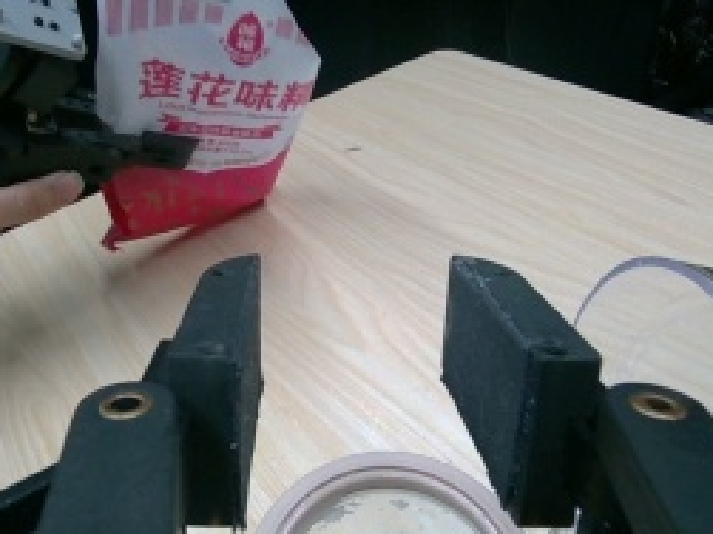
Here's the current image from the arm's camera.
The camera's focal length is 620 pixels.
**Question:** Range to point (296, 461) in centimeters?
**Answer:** 29.9 cm

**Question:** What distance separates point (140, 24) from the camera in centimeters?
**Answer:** 31.0 cm

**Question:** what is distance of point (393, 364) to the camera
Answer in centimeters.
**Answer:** 34.3 cm

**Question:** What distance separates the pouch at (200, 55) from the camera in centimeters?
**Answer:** 33.8 cm

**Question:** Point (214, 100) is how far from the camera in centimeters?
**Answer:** 36.3 cm

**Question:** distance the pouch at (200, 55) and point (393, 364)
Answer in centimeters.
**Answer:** 20.3 cm

